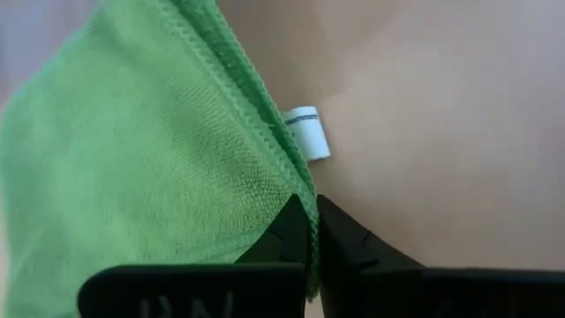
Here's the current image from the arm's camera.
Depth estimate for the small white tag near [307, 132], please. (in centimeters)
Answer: around 10.9 cm
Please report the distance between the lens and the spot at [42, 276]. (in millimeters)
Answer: around 178 mm
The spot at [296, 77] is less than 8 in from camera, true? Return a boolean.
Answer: true
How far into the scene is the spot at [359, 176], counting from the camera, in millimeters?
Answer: around 104 mm
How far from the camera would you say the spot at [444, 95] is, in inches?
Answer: around 3.7 in
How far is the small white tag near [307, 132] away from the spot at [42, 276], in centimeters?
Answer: around 19.3 cm
